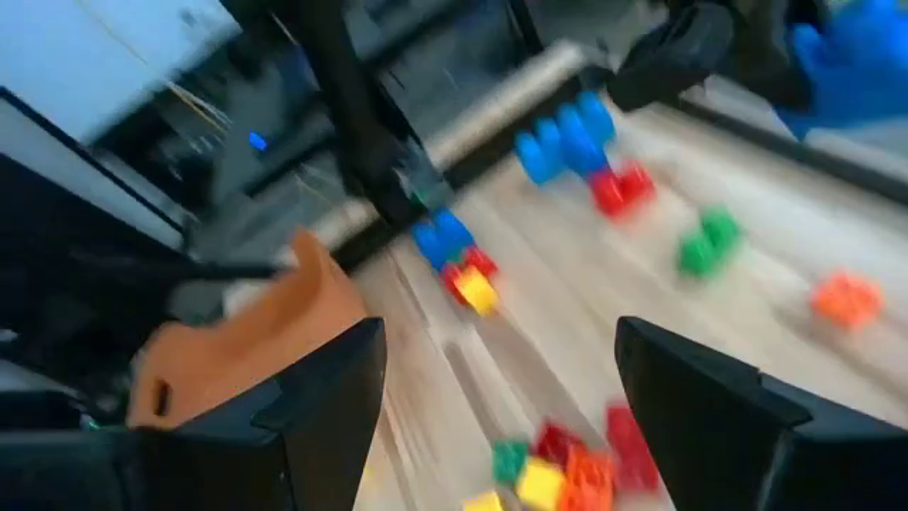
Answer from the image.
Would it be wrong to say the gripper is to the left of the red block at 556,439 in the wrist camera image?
no

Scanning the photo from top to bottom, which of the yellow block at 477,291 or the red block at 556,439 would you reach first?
the yellow block

